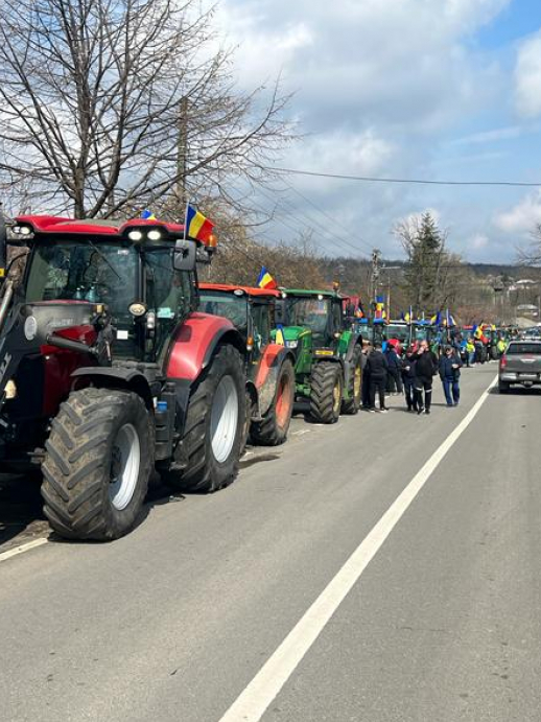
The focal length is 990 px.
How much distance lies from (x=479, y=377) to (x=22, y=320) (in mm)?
39234

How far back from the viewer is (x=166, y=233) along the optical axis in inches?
373

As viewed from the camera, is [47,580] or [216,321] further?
[216,321]

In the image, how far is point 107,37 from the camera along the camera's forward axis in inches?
586

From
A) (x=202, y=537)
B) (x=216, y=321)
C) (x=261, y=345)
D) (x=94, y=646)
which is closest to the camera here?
(x=94, y=646)

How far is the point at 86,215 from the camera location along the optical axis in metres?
15.6

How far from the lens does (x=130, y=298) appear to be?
31.3 feet

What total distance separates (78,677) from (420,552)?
3.57 metres

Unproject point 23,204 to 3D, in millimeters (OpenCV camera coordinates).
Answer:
(-3987, -2536, 15977)

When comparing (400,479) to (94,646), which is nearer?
(94,646)

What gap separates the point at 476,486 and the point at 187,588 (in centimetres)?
555

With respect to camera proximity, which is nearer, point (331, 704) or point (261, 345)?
point (331, 704)

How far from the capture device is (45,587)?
6.82 metres

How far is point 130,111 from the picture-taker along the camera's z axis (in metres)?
15.1

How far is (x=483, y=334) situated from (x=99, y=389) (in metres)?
72.6

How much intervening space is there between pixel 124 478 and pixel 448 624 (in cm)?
346

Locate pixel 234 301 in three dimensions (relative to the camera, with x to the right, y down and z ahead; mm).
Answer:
(-559, -933, 15371)

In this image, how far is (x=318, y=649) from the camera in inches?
218

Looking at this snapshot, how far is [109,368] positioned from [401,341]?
3386 centimetres

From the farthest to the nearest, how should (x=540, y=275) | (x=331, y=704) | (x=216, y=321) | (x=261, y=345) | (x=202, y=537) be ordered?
(x=540, y=275) → (x=261, y=345) → (x=216, y=321) → (x=202, y=537) → (x=331, y=704)

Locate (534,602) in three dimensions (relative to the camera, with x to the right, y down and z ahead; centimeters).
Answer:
(174, 159, 652)

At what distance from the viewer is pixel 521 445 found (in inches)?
633

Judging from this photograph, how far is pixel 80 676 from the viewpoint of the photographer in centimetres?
513
